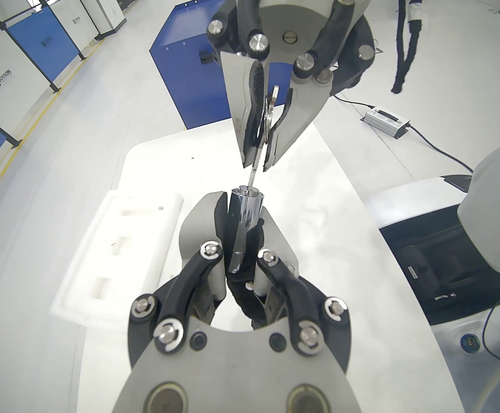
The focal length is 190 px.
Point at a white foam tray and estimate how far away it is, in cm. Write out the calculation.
Position in the image: (118, 260)
Edges: (90, 326), (148, 197)
Size in the image = √((148 − 90)² + (326 − 197)²) = 141 px
Physical size ≈ 28.1 cm
Depth = focal length × physical size / size in the image = 190 × 28.1 / 141 = 37.9 cm
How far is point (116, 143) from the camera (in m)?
1.764
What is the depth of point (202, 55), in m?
0.504
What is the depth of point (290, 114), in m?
0.091
